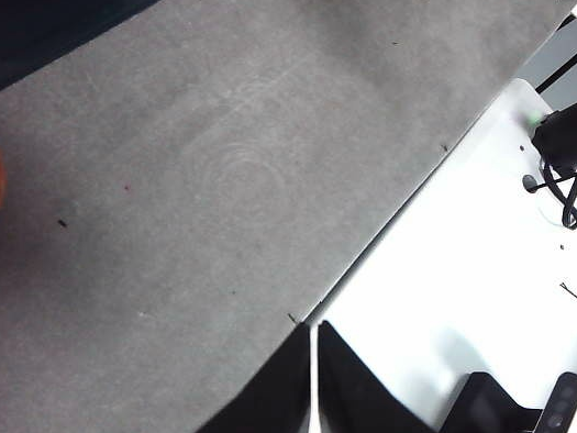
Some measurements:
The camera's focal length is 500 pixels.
Does the point at (306, 277) appear deeper in the image than the point at (20, 400)? (Y/N)
Y.
Distance of the grey worktop located at (231, 171) from the lens? (in inches)
Roughly 14.2 inches from the viewpoint.
In this image, is the point at (303, 271) over 20 inches away from the camera? (Y/N)
N.
What distance is the point at (348, 244) from the camera at? (in inches)
Estimated at 15.1 inches.
